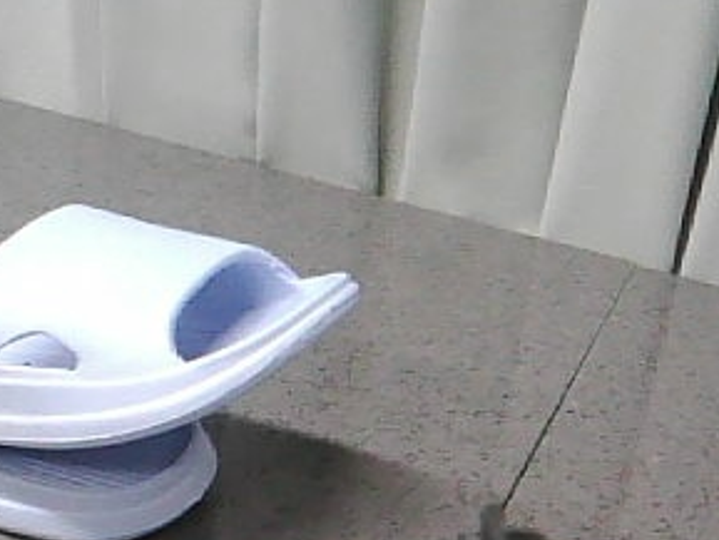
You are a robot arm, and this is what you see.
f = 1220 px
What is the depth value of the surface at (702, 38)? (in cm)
69 cm from the camera.

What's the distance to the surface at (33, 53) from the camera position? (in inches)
It's 34 in away.

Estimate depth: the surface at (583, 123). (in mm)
733 mm.

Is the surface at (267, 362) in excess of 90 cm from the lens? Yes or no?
No

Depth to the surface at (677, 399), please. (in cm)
59 cm, roughly.

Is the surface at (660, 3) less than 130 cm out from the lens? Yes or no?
Yes

